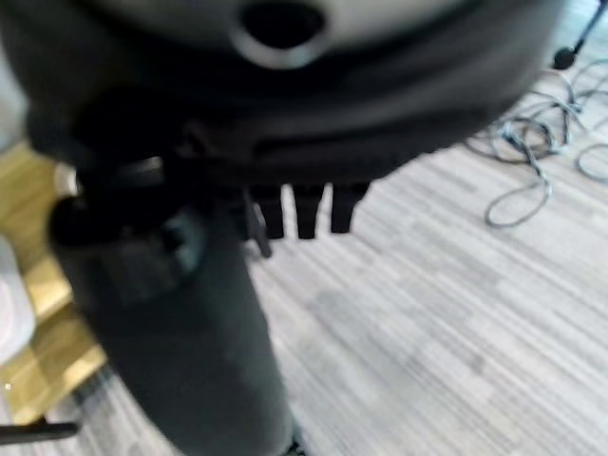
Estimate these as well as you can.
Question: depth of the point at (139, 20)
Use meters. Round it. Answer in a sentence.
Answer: The range from the camera to the point at (139, 20) is 0.04 m.

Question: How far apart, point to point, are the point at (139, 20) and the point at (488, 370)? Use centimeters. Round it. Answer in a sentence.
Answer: In the real scene, the point at (139, 20) and the point at (488, 370) are separated by 62 cm, point to point.

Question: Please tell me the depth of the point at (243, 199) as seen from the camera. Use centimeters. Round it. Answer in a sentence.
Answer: The distance from the camera to the point at (243, 199) is 8 cm.

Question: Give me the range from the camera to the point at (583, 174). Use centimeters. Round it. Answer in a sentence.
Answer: The camera is separated from the point at (583, 174) by 64 cm.

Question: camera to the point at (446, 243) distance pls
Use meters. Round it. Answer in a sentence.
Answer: The point at (446, 243) appears at a camera distance of 0.61 m.

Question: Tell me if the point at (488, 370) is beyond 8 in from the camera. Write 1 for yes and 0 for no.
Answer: 1

